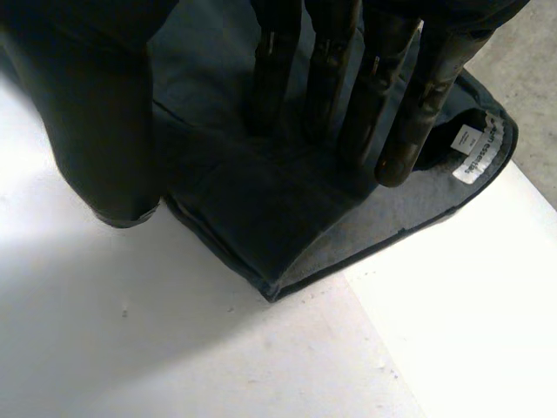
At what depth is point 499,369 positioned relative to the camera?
0.196 meters

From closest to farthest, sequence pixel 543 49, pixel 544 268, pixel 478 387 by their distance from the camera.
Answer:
pixel 478 387
pixel 544 268
pixel 543 49

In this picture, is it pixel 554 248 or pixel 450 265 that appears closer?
pixel 450 265

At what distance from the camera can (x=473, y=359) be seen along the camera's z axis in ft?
0.614

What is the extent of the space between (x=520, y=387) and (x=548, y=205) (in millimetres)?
439

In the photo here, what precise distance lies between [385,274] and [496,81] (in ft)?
1.808

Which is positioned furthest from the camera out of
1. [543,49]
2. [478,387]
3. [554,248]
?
[543,49]

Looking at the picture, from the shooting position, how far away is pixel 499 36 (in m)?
0.558

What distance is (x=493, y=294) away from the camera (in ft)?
0.794

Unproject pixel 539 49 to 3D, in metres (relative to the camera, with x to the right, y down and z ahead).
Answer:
(0.407, -0.242, 0.525)

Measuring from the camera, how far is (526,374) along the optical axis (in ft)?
0.683

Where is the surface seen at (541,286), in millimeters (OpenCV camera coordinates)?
(237, 72, 302)

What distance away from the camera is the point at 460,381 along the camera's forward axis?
17.1 centimetres

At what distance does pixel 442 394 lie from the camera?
0.531 feet

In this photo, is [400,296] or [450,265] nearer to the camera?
[400,296]

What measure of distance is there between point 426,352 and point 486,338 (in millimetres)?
64

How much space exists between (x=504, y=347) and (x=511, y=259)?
117mm

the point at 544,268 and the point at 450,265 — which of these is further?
the point at 544,268

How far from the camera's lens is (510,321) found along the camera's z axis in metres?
0.234

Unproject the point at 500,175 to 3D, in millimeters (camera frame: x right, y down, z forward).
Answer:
(302, -41, 456)

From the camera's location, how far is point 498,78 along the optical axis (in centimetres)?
56.8

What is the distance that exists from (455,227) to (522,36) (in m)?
0.465

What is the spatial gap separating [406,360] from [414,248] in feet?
0.254
